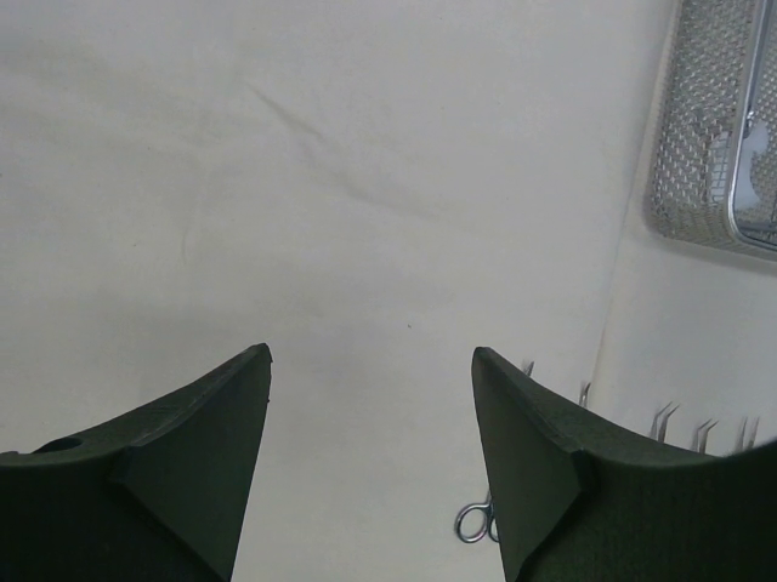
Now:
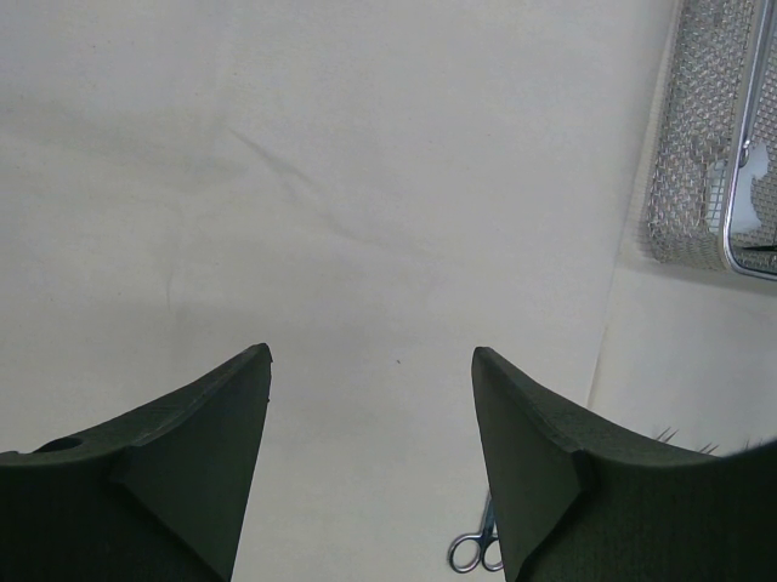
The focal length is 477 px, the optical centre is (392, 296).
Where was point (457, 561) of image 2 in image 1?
[464, 532]
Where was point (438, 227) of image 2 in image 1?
[450, 192]
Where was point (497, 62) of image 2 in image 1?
[508, 31]
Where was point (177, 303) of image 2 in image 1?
[192, 257]
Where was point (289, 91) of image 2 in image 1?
[306, 49]
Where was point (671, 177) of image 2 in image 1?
[676, 151]
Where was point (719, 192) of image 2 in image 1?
[723, 161]
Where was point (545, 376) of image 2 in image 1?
[552, 346]
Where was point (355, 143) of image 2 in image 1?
[369, 104]
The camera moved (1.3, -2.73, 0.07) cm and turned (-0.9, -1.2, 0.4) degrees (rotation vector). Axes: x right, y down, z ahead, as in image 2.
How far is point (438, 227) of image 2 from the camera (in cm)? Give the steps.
Match in image 1: (450, 192)
Lens distortion: small
Without the rotation = (450, 192) rotated by (0.9, 1.2, -0.4) degrees = (460, 183)
Disparity in y = 183 - 227 = -44 px
Pixels from centre = 183 - 296 = -113 px
Depth = (focal length × move down - pixels from centre × move ahead) / disparity = (477 × (-2.73) - (-113) × 0.07) / (-44) = (-1302.21 - (-7.91)) / (-44) = -1294.3 / (-44) = 29.4 cm
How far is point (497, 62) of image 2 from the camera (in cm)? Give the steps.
Match in image 1: (508, 31)
Lens distortion: small
Without the rotation = (508, 31) rotated by (0.9, 1.2, -0.4) degrees = (518, 19)
Disparity in y = 19 - 62 = -43 px
Pixels from centre = 19 - 296 = -277 px
Depth = (focal length × move down - pixels from centre × move ahead) / disparity = (477 × (-2.73) - (-277) × 0.07) / (-43) = (-1302.21 - (-19.39)) / (-43) = -1282.82 / (-43) = 29.8 cm
